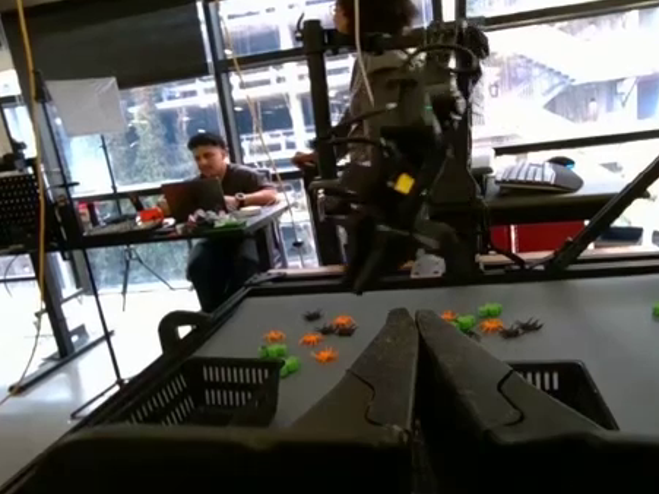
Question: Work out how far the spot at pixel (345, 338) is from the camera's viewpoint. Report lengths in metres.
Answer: 0.62

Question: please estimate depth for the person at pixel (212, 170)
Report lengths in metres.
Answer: 2.75

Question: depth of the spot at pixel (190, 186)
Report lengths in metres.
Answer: 2.57

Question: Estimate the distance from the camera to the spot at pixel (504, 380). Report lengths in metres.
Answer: 0.07

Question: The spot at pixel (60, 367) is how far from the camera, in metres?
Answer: 2.86

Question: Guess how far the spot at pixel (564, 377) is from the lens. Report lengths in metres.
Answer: 0.38

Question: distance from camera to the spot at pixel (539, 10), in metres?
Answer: 3.10

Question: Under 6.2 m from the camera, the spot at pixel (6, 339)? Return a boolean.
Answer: True

